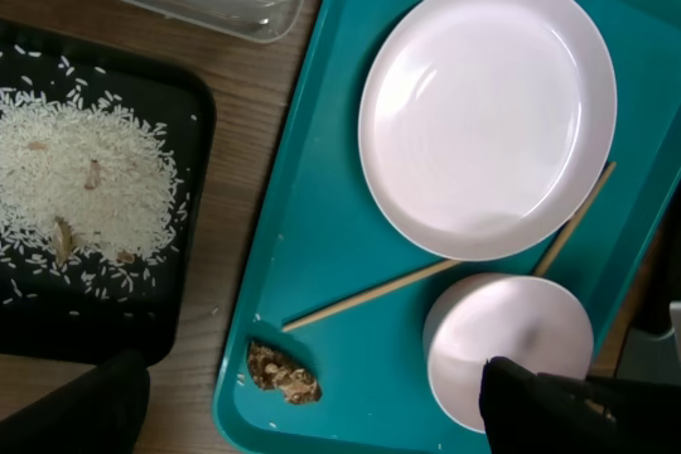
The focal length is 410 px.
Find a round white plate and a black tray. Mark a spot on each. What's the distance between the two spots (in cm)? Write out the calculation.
Round white plate: pixel (487, 106), depth ≈ 28.8 cm
Black tray: pixel (28, 327), depth ≈ 27.6 cm
Offset across the image ≈ 35.1 cm
Depth offset = 28.8 - 27.6 = 1.2 cm
Total distance = √(offset across the image² + depth offset²) = √(35.1² + 1.2²) = 35.1 cm
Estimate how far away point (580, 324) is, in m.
0.31
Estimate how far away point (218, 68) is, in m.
0.26
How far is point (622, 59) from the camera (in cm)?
29.9
